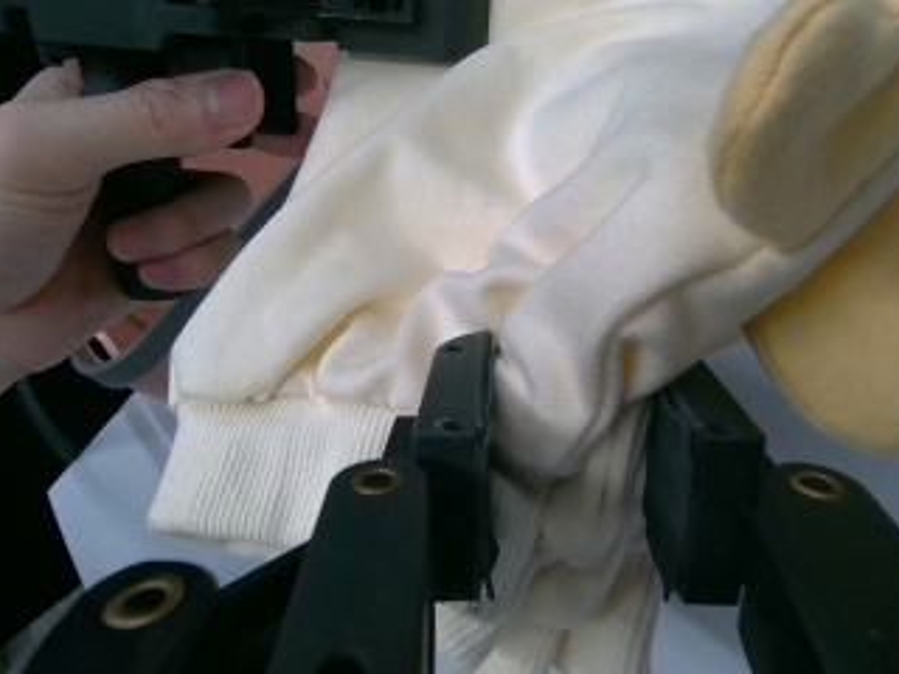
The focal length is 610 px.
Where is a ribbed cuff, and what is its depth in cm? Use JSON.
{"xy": [257, 456], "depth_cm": 12.0}
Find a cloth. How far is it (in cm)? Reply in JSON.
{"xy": [490, 178], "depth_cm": 11.5}
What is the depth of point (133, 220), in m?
0.209
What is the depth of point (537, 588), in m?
0.090
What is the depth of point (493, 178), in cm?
11.5
